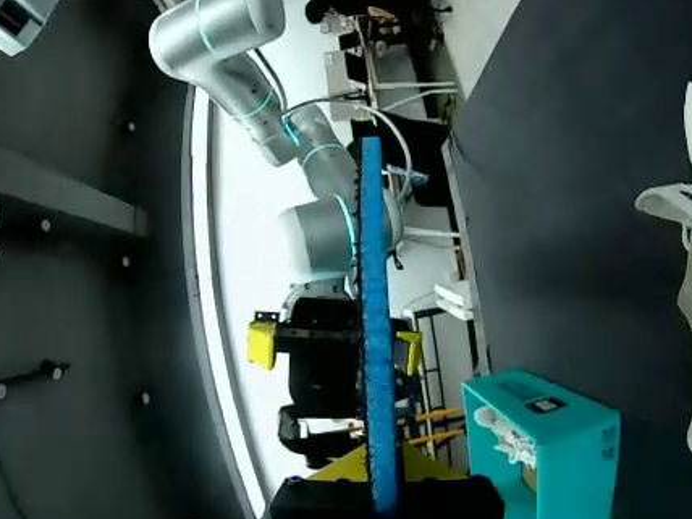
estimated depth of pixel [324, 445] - 7 feet
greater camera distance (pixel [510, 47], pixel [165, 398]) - Pixel [165, 398]
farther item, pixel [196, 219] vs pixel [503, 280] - Pixel [196, 219]
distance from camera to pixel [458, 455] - 9 feet
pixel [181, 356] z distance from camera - 10 feet
